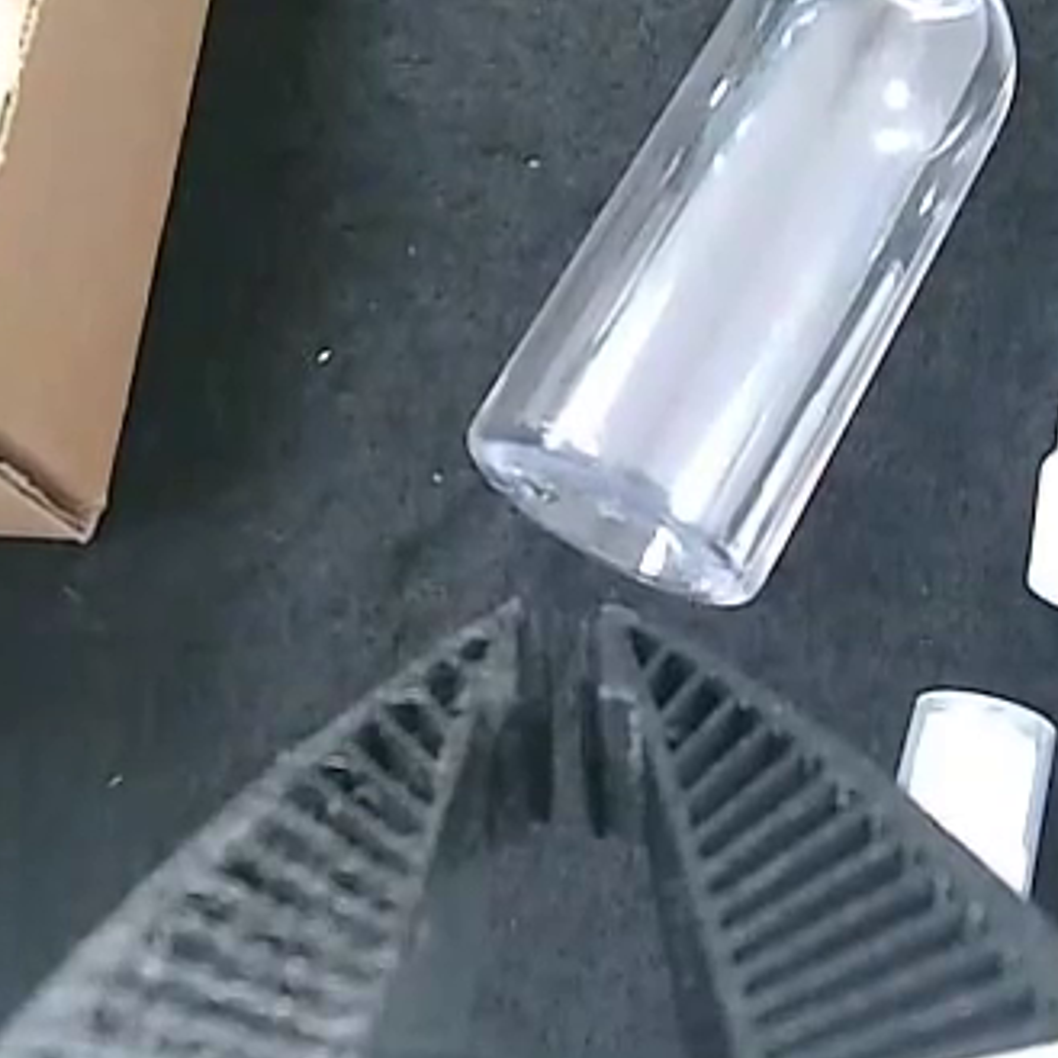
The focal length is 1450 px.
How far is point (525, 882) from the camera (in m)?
0.188
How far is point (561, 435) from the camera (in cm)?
17.6
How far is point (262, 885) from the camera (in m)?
0.099
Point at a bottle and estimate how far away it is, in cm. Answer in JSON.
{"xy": [676, 397], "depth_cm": 18.0}
